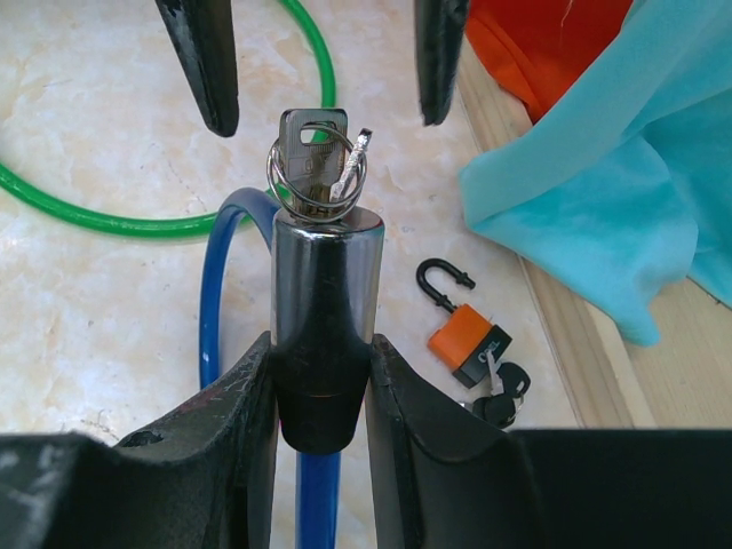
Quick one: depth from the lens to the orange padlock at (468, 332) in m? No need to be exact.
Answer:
0.34 m
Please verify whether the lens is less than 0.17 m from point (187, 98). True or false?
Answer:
false
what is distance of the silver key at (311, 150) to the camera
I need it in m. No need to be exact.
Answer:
0.10 m
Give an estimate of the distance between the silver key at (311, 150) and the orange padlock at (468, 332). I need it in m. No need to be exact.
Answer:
0.26 m
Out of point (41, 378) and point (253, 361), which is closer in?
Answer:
point (253, 361)
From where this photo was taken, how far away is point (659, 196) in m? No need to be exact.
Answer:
0.37 m
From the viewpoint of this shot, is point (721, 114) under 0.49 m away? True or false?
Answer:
true
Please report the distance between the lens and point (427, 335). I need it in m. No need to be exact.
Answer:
0.35 m
